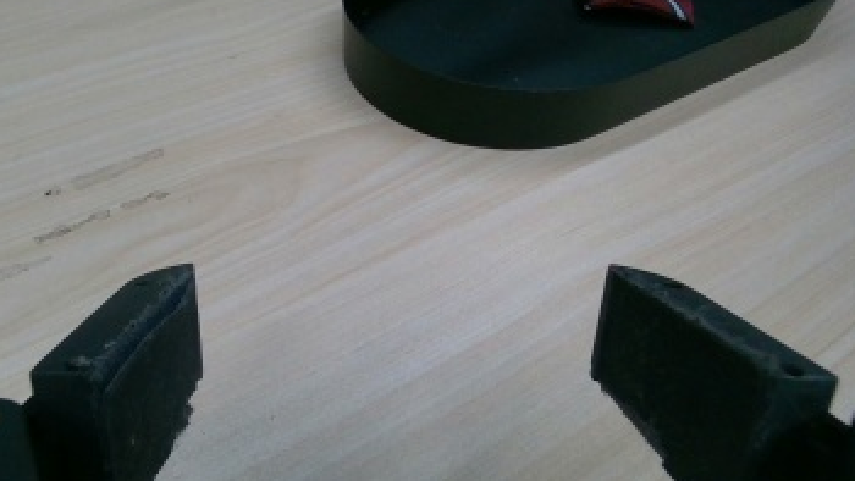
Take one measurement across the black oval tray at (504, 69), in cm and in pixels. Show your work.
True size ≈ 22.4 cm
Edge pixels: (345, 58), (770, 58)
Size in the image = 770 - 345 = 425 px
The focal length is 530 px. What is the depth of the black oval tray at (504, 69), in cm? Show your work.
Distance from the camera = focal length · true size / size in the image = 530 · 22.4 / 425 = 27.9 cm
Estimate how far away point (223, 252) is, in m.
0.21
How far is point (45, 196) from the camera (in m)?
0.23
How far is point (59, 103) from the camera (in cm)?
26.3
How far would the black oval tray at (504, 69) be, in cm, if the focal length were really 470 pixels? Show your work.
Distance from the camera = focal length · true size / size in the image = 470 · 22.4 / 425 = 24.8 cm
